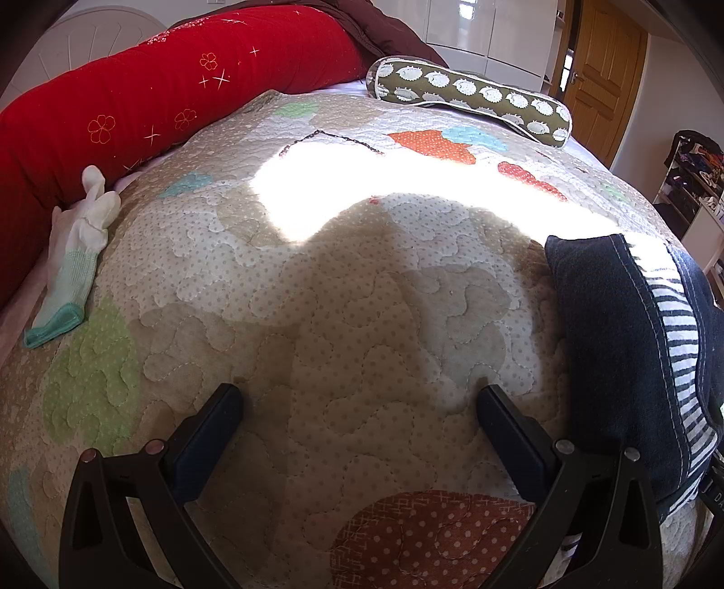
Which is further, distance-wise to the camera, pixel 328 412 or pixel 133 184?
pixel 133 184

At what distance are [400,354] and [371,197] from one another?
118 millimetres

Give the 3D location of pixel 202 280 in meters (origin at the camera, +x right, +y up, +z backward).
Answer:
(-0.082, 0.013, -0.128)

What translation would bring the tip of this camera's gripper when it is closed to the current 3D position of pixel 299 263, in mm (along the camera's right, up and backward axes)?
(-30, 56, -8)

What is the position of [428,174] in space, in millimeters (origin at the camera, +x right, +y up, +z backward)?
(58, 110, -212)

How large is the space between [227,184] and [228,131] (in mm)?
194

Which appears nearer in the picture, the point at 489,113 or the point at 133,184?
the point at 133,184

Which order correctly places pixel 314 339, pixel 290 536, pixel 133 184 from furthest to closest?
pixel 133 184
pixel 314 339
pixel 290 536

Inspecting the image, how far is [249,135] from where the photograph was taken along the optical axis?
0.277 metres

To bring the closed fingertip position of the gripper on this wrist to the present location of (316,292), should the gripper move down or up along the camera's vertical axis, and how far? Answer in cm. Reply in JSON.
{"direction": "up", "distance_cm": 4.1}

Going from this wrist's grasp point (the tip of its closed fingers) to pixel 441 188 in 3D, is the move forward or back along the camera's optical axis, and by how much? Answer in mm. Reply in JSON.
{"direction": "forward", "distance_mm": 68}

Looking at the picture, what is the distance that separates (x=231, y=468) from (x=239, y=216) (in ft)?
0.461

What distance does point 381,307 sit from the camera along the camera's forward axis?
0.125 meters

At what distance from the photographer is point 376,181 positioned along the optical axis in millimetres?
200

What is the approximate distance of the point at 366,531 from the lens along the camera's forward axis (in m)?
0.070

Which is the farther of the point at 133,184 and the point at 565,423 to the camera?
the point at 133,184

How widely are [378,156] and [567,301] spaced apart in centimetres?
20.5

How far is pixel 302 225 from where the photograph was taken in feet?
0.517

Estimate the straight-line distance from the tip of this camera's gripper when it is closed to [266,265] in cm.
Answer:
7.3

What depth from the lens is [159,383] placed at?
96 mm

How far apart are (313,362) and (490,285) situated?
98 millimetres

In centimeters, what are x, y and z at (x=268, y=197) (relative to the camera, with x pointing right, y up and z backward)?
(-6.3, 7.4, -17.5)

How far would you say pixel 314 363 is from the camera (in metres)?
0.109

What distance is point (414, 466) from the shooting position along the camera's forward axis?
0.086 m

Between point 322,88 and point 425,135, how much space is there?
1.482 feet

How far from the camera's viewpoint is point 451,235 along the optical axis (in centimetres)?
16.1

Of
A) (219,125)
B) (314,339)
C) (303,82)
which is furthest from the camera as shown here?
(303,82)
